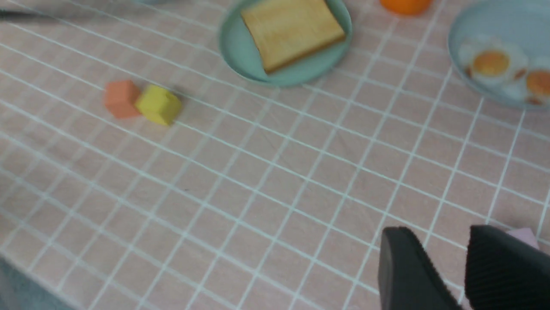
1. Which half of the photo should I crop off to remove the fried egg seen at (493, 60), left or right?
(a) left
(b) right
b
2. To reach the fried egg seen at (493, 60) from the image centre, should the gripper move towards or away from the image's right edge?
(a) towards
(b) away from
a
